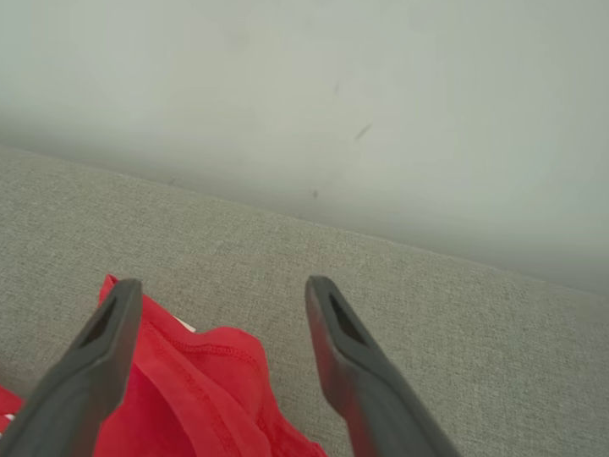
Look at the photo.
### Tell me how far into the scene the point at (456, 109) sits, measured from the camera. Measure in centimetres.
approx. 34 centimetres

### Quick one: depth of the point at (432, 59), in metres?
approx. 0.31 metres

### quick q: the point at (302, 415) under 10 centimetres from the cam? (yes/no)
no

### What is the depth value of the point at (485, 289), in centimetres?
approx. 30 centimetres

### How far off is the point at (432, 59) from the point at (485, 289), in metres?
approx. 0.16 metres

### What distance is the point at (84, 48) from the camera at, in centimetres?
approx. 31 centimetres

